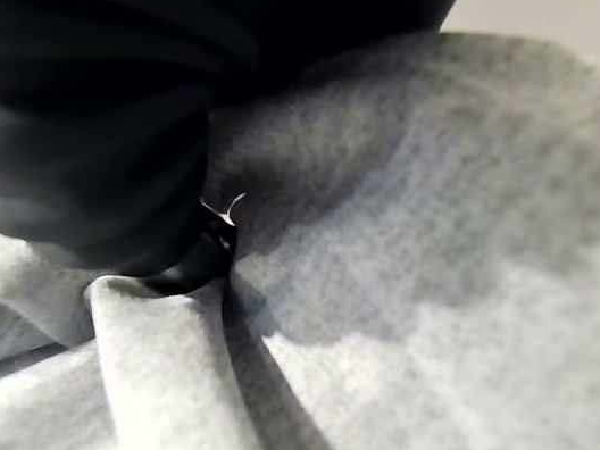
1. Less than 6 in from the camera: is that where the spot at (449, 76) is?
yes
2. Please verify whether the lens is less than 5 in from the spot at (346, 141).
yes
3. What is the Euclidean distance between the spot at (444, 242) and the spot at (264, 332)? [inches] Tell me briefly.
Roughly 1.7 in in a straight line.
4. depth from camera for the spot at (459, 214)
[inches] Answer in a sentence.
It's 2.5 in away.
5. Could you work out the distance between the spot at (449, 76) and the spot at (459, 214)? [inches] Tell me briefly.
1.0 in or so.
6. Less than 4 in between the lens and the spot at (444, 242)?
yes
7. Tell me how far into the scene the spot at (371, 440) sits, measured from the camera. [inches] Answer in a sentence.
It's roughly 2.8 in from the lens.
